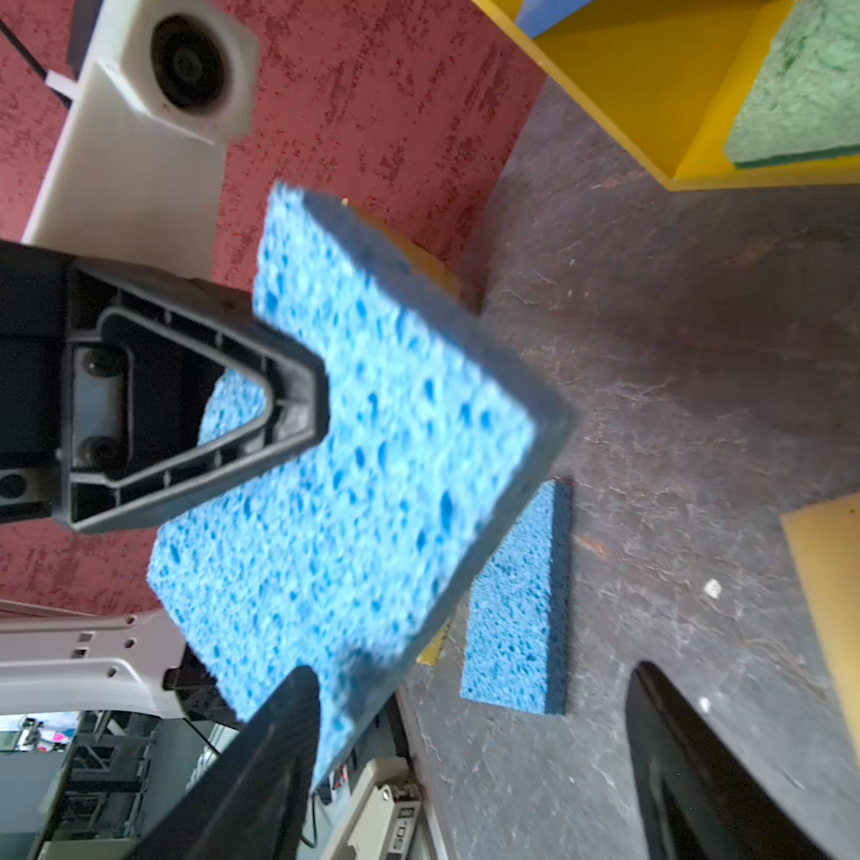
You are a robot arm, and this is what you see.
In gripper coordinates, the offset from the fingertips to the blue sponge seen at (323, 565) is three centimetres left, two centimetres up and one centimetre forward.
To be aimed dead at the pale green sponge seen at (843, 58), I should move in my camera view up.
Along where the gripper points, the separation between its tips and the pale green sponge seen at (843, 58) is nineteen centimetres.
